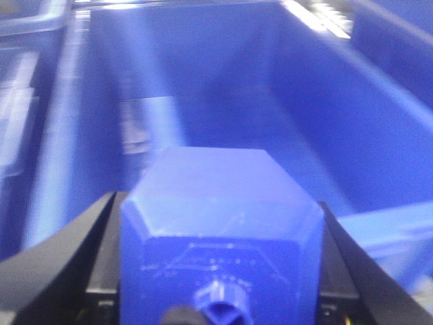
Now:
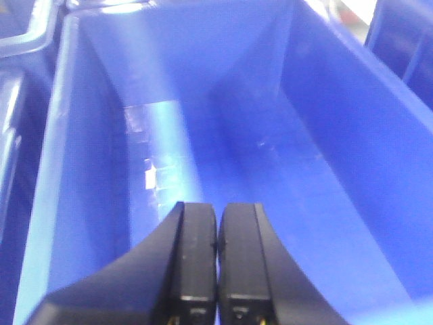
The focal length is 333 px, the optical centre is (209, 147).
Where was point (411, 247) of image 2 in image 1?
[384, 209]
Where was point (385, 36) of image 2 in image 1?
[362, 40]
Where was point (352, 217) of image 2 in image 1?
[332, 192]
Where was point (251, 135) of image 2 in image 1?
[241, 125]
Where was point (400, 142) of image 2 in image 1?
[371, 114]
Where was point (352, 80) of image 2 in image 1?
[330, 67]
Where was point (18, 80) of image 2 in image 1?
[31, 56]
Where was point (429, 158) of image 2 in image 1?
[394, 122]
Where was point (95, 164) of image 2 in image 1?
[96, 135]
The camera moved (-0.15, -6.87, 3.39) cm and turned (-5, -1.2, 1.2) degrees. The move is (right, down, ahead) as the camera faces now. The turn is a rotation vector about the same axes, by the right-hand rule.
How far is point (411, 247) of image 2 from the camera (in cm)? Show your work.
In image 1: (384, 209)
Lens distortion: small
Corrected for the turn = (384, 209) rotated by (5, 1.2, -1.2) degrees = (392, 176)
Parallax in y = 176 - 247 = -71 px
Pixels from centre = 176 - 147 = 29 px
Depth = (focal length · move down - pixels from centre · move ahead) / parallax = (333 · (-6.87) - 29 · 3.39) / (-71) = (-2287.71 - 98.31) / (-71) = -2386.02 / (-71) = 33.6 cm
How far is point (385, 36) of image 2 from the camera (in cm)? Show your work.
In image 1: (362, 40)
Lens distortion: small
Corrected for the turn = (362, 40) rotated by (5, 1.2, -1.2) degrees = (373, 2)
Parallax in y = 2 - 36 = -34 px
Pixels from centre = 2 - 147 = -145 px
Depth = (focal length · move down - pixels from centre · move ahead) / parallax = (333 · (-6.87) - (-145) · 3.39) / (-34) = (-2287.71 - (-491.55)) / (-34) = -1796.16 / (-34) = 52.8 cm
